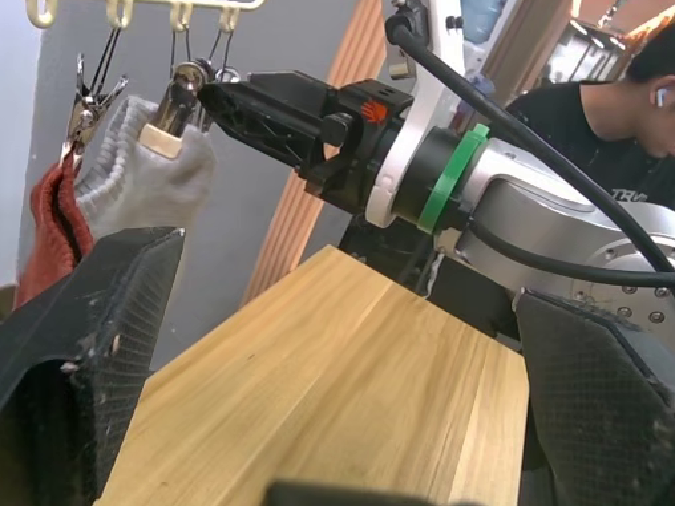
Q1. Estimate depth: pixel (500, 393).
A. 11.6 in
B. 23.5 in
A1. B

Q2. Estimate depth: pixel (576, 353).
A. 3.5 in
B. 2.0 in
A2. A

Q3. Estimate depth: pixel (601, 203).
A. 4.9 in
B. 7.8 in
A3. B

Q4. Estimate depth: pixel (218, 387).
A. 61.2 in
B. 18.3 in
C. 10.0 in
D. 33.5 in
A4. B

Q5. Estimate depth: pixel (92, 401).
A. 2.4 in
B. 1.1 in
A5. A

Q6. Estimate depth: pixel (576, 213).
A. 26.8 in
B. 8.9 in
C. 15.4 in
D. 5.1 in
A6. B

